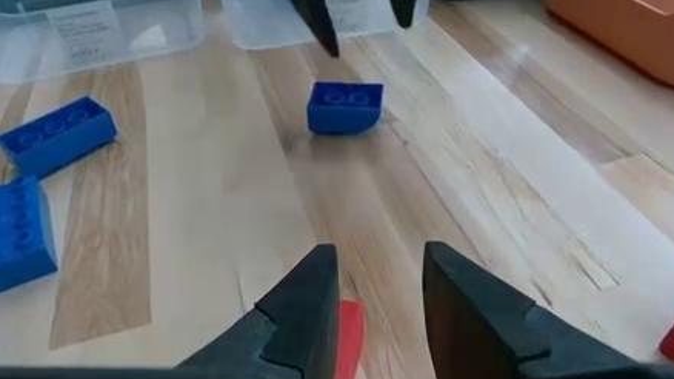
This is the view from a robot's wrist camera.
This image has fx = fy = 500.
Find the depth of the blue block near (70, 131). Use inches. Roughly is fine. Number only.
Answer: 12
